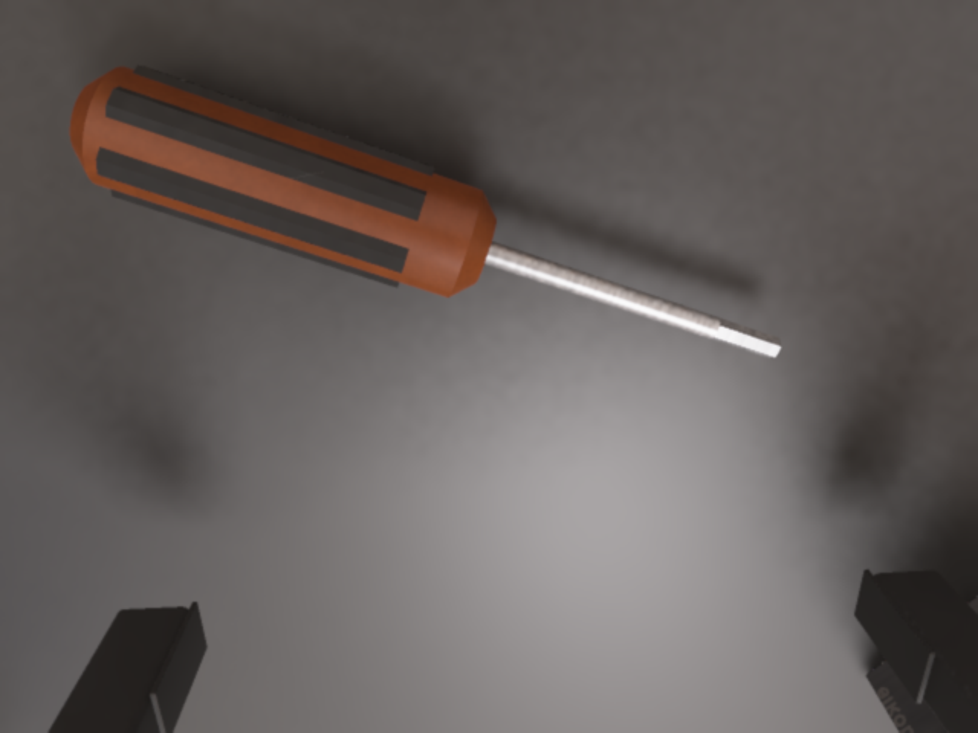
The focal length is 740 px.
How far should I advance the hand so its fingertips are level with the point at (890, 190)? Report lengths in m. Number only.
0.016
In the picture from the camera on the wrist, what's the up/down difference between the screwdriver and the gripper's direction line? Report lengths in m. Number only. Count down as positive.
-0.063
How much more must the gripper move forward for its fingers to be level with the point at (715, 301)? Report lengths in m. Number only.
0.017
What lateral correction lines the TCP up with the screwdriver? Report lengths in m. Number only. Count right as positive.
-0.028
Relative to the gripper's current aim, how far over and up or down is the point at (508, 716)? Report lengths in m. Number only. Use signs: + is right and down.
(-0.002, +0.045)
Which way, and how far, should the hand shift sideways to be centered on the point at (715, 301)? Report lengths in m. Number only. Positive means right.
+0.029
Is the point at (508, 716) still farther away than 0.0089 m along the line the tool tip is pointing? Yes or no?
yes
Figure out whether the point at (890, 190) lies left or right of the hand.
right
